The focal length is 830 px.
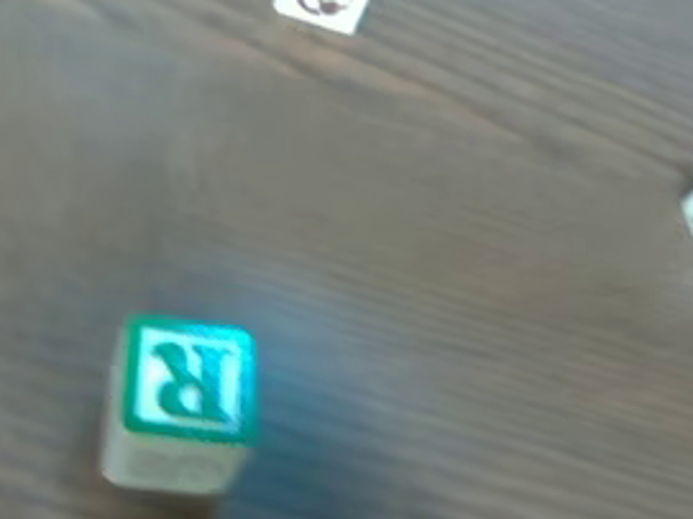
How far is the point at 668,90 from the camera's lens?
0.378 m

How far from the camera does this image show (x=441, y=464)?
0.228 metres

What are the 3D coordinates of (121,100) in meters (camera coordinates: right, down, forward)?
(-0.072, -0.050, 0.264)

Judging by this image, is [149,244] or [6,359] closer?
[6,359]

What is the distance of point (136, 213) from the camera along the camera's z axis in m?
0.240

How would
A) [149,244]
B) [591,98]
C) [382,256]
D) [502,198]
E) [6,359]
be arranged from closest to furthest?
[6,359]
[149,244]
[382,256]
[502,198]
[591,98]

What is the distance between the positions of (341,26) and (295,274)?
0.117 meters

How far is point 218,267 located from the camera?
24.0 centimetres

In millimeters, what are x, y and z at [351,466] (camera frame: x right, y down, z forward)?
(1, 55, 218)

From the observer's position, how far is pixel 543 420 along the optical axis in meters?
0.250

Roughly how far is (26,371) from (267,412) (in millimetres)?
63

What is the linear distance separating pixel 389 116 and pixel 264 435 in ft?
0.451

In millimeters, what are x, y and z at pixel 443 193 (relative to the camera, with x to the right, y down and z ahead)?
(32, -22, 291)

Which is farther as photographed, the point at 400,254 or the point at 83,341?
the point at 400,254

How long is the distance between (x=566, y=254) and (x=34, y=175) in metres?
0.177

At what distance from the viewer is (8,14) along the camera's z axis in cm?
26.8

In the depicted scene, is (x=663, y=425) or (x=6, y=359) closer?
(x=6, y=359)

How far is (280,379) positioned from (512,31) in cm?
20.6

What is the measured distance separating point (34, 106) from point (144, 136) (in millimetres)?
34

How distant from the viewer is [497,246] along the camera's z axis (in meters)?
0.286

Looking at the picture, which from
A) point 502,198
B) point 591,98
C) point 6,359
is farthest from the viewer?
point 591,98

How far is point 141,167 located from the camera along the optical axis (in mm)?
250

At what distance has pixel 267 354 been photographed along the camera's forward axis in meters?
0.228
